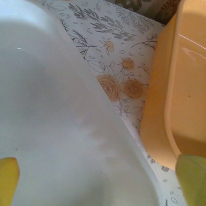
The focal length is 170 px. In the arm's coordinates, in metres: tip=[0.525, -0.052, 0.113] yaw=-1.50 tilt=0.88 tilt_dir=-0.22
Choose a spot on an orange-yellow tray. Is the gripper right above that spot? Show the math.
Orange-yellow tray: pixel (186, 94)
Where the gripper would land: (69, 166)
Offset right in the picture ≈ 0.171 m
Offset up in the picture ≈ 0.099 m
Picture right, in the arm's axes = (cos(yaw), sin(yaw)) = (cos(-1.50), sin(-1.50)) = (0.071, -0.997)
Picture up, in the arm's axes = (-sin(yaw), cos(yaw)) = (0.997, 0.071)
Move = offset right · picture right + offset up · picture up = 0.171 · (0.071, -0.997) + 0.099 · (0.997, 0.071) = (0.111, -0.163) m
New position = tip + move = (0.525, -0.052) + (0.111, -0.163) = (0.636, -0.215) m
Length of the move = √(0.111² + (-0.163)²) = 0.197 m
Lined up (within 0.02 m)? 0.197 ≥ 0.02, so no
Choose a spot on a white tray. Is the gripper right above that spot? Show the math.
White tray: pixel (19, 107)
Where the gripper would land: (69, 166)
Offset right in the picture ≈ -0.056 m
Offset up in the picture ≈ 0.059 m
Picture right, in the arm's axes = (cos(yaw), sin(yaw)) = (cos(-1.50), sin(-1.50)) = (0.071, -0.997)
Picture up, in the arm's axes = (-sin(yaw), cos(yaw)) = (0.997, 0.071)
Move = offset right · picture right + offset up · picture up = -0.056 · (0.071, -0.997) + 0.059 · (0.997, 0.071) = (0.055, 0.060) m
New position = tip + move = (0.525, -0.052) + (0.055, 0.060) = (0.580, 0.008) m
Length of the move = √(0.055² + 0.060²) = 0.081 m
Lined up (within 0.02 m)? 0.081 ≥ 0.02, so no
